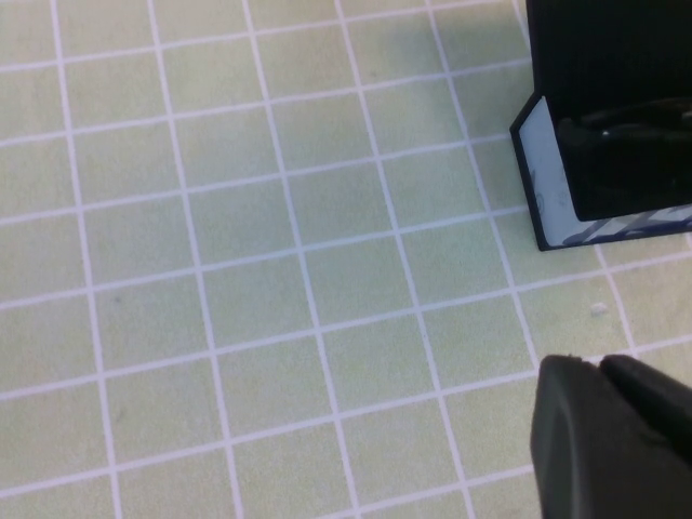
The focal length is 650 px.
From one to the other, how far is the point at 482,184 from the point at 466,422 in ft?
0.388

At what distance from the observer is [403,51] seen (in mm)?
350

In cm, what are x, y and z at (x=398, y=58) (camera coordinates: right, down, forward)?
(3.0, -11.3, 34.9)

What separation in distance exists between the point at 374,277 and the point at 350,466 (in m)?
0.087

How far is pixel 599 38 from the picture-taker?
29.7 cm

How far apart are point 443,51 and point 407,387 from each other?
0.596 feet

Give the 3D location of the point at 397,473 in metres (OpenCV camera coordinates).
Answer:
(0.024, 0.088, 0.285)

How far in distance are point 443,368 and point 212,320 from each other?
0.108m

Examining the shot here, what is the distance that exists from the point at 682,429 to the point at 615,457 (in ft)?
0.045

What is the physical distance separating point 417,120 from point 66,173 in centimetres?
17.6

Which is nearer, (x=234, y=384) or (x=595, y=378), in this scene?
(x=595, y=378)

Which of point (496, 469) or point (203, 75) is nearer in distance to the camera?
point (496, 469)

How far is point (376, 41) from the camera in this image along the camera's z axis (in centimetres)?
35.1

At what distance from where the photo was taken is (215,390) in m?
0.291

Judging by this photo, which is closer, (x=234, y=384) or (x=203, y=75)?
(x=234, y=384)

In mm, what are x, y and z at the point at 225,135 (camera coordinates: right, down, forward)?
(-59, -68, 329)

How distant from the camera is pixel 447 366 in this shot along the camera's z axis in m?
0.300

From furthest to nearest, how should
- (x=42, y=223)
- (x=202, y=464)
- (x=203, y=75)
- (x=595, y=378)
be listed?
(x=203, y=75) → (x=42, y=223) → (x=202, y=464) → (x=595, y=378)

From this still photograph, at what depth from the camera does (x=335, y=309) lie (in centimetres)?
30.5

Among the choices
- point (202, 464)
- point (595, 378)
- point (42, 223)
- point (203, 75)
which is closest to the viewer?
point (595, 378)

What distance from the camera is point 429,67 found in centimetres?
34.8

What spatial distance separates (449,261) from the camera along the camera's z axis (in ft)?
1.035

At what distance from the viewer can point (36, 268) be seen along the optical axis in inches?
11.90
